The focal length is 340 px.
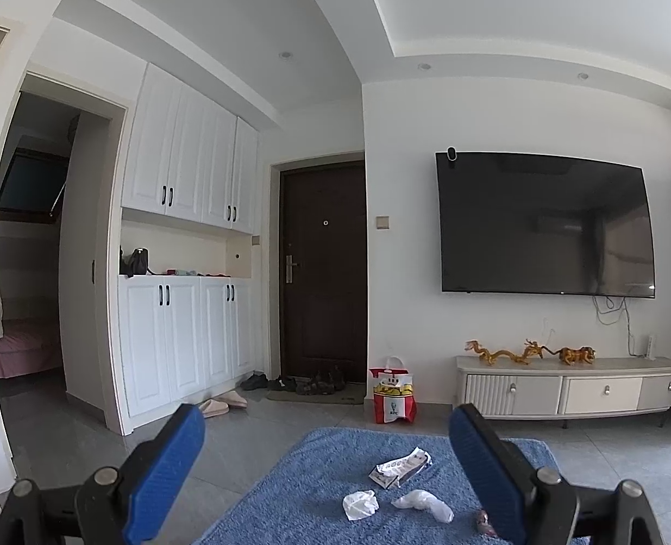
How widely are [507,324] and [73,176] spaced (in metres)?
3.174

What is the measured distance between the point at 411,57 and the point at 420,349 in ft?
6.476

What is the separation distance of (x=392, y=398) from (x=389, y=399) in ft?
0.061

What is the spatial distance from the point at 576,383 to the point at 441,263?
3.612 feet

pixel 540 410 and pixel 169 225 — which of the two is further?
pixel 169 225

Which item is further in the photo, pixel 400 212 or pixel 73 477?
pixel 400 212

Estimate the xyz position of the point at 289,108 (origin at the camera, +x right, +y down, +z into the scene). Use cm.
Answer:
(-42.1, -158.6, 291.5)

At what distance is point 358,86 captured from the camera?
252.2 centimetres

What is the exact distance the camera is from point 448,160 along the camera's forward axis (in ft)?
6.537

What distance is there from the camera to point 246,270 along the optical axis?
2.979 m

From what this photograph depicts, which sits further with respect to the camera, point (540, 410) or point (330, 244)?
point (330, 244)

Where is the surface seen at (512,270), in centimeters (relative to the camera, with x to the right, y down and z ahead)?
(107.0, -3.5, 183.0)

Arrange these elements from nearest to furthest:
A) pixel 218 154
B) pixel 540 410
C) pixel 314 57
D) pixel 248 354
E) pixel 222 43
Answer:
pixel 540 410 → pixel 222 43 → pixel 314 57 → pixel 218 154 → pixel 248 354

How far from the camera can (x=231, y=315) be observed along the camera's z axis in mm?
2646

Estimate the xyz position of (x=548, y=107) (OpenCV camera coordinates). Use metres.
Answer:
(1.501, -1.222, 1.810)

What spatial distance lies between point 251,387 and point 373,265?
1431 mm

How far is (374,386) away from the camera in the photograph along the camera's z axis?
1995mm

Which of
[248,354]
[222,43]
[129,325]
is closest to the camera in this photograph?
[129,325]

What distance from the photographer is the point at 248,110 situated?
2.658 meters

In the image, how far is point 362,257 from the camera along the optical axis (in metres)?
2.873

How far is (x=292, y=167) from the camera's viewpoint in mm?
3050

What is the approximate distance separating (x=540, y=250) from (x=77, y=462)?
2869mm

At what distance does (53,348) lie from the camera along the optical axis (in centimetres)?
249.7
